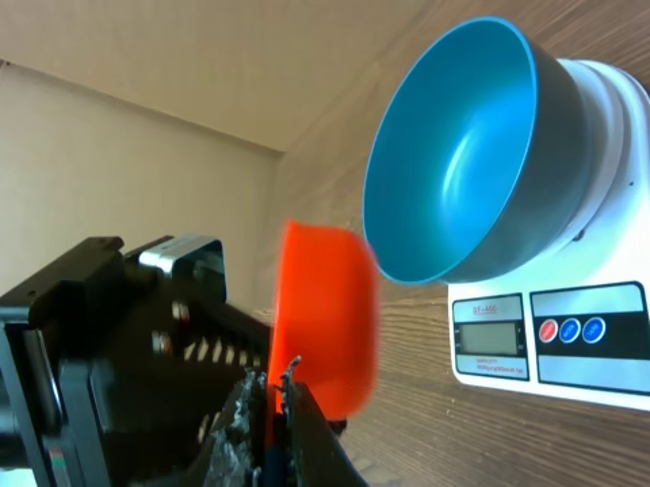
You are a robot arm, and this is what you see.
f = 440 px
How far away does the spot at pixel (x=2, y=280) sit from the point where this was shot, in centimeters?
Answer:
83.1
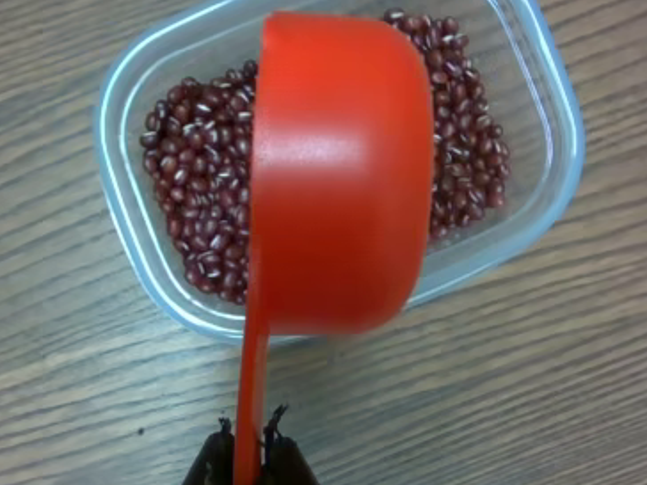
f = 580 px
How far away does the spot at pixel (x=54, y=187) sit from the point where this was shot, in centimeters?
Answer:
25.3
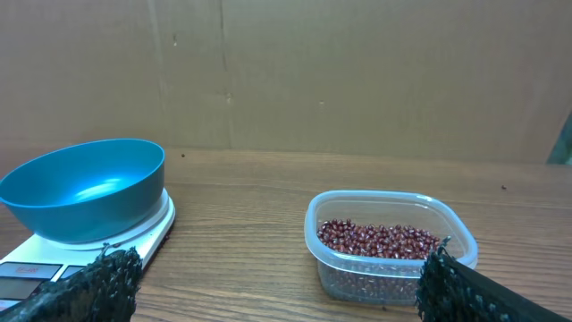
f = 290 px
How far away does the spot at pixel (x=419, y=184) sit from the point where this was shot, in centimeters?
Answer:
50.8
